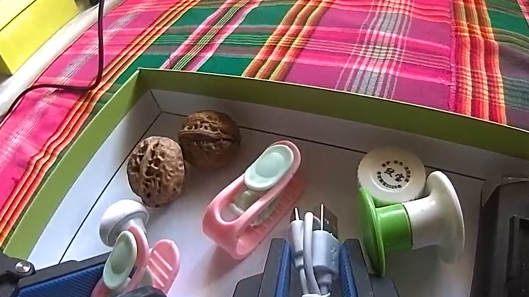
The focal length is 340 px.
1. How long would the pink clip at (237, 231) be if I held it up to a ruler?
roughly 1.8 inches
